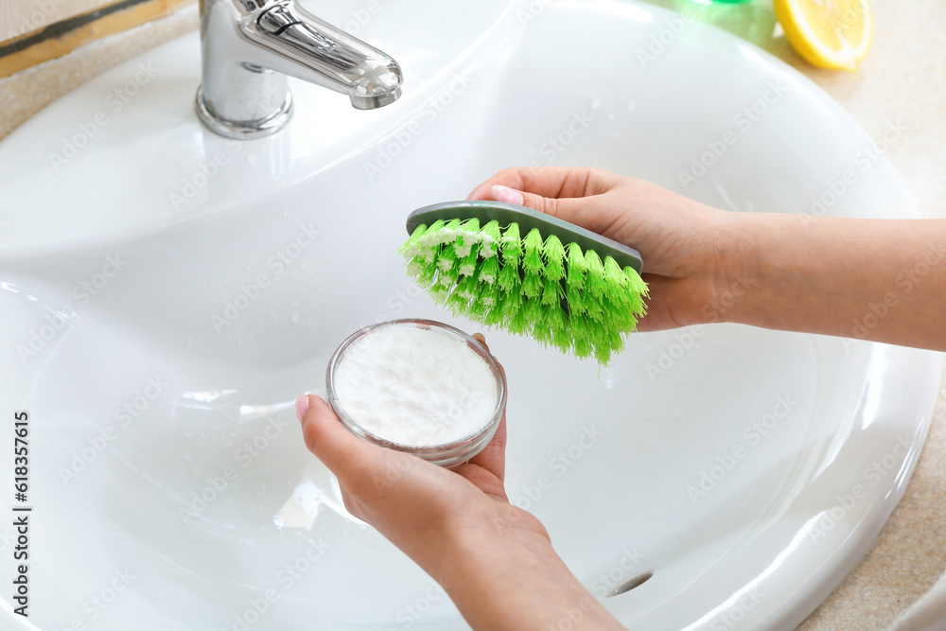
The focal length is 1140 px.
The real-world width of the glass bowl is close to 3.5 inches.
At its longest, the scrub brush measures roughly 5.0 inches.
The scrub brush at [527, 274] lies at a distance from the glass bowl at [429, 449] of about 4.0 inches.
